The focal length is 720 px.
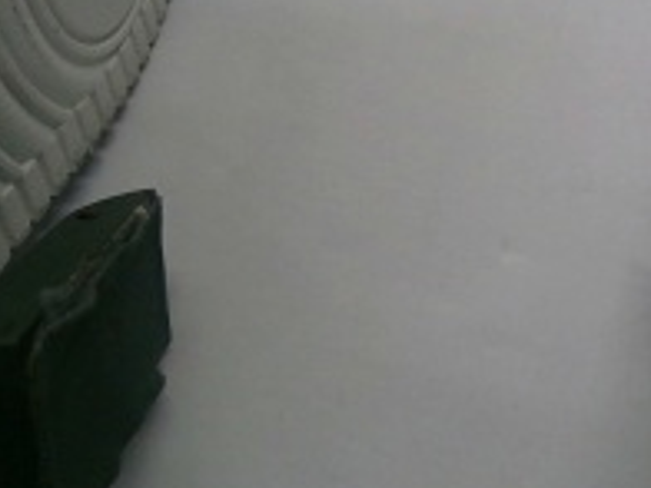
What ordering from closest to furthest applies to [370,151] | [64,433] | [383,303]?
[64,433] → [383,303] → [370,151]

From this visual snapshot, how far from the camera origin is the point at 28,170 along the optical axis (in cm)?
10.1

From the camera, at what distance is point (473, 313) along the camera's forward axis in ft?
0.306

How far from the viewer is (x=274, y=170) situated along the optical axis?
120mm

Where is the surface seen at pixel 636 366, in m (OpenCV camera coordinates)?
(0.042, 0.017, 0.097)

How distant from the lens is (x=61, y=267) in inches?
2.95

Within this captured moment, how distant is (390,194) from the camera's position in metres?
0.115

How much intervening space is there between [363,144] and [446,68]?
22 mm

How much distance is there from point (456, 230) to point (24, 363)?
0.058m

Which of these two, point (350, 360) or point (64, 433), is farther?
point (350, 360)

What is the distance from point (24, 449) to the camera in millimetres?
65

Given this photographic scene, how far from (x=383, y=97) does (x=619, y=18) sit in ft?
0.155

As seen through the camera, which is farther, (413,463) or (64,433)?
(413,463)

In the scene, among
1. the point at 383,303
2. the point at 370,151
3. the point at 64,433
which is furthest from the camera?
the point at 370,151

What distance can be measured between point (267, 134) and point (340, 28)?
0.086ft

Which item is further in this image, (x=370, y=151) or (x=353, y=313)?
(x=370, y=151)

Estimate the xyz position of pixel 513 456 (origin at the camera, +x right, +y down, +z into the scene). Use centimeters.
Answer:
(2.5, 2.8, 9.8)

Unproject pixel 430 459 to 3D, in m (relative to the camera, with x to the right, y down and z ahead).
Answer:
(0.014, 0.029, 0.099)

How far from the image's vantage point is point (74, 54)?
0.106m

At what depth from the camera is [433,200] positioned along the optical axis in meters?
0.104

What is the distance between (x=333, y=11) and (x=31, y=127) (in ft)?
0.197

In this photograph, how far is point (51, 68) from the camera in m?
0.101

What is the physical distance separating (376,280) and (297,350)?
0.017 m
